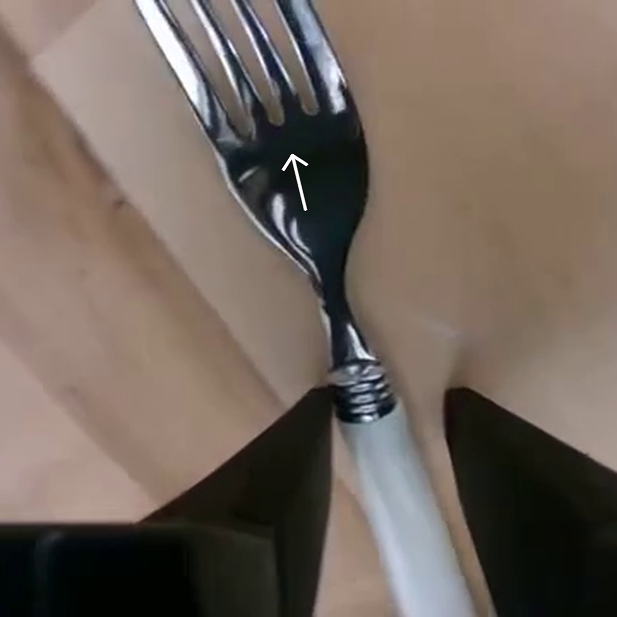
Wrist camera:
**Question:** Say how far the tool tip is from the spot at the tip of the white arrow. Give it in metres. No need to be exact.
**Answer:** 0.06 metres

